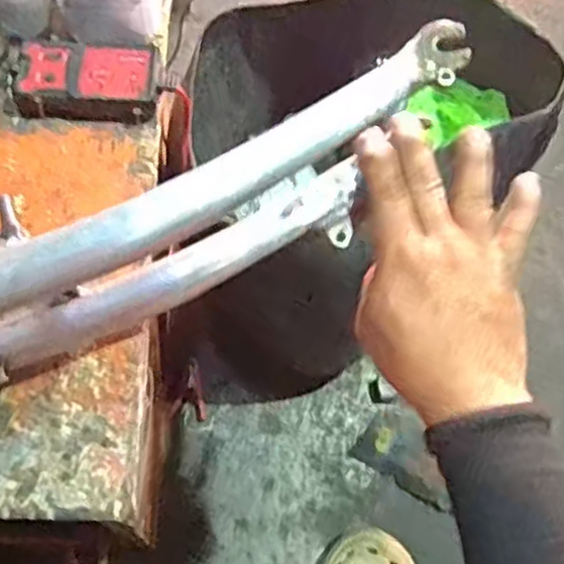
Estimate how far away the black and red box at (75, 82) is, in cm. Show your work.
Edges: (12, 79), (159, 87)
True size ≈ 11.3 cm
Size in the image = √((159 - 12)² + (87 - 79)²) = 147 px
Focal length ≈ 730 px
Distance = focal length × true size / size in the image = 730 × 11.3 / 147 = 56.1 cm
